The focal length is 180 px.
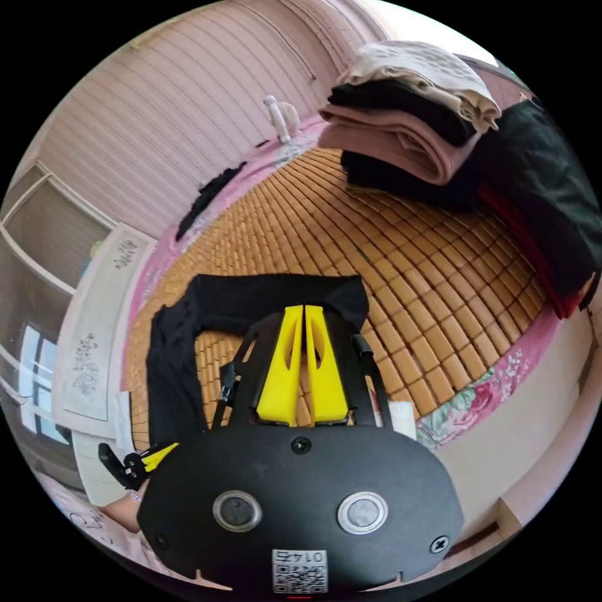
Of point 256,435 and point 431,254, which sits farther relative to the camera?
point 431,254

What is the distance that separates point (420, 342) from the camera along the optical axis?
0.191m

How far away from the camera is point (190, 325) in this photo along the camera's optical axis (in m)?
0.424

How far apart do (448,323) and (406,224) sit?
0.184 meters

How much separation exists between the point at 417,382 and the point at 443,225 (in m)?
0.254

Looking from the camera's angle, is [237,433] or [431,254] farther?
[431,254]

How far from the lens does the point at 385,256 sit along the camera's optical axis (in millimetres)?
257

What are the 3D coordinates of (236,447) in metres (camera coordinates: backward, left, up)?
(-0.042, 0.019, -0.043)

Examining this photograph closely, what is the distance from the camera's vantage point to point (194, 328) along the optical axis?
41.7cm

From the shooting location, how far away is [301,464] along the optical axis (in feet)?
0.128

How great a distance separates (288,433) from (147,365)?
0.705 m

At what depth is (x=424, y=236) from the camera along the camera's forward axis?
23.4 centimetres

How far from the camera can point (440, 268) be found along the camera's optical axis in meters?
0.206

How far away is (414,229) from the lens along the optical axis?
0.247 meters

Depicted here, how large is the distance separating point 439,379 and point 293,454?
0.214 metres

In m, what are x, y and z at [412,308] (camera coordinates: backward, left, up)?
(-0.210, -0.153, -0.002)

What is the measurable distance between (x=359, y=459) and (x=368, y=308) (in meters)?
0.219

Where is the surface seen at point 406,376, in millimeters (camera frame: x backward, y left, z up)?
(-185, -133, -85)

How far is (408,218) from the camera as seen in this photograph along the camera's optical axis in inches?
10.14
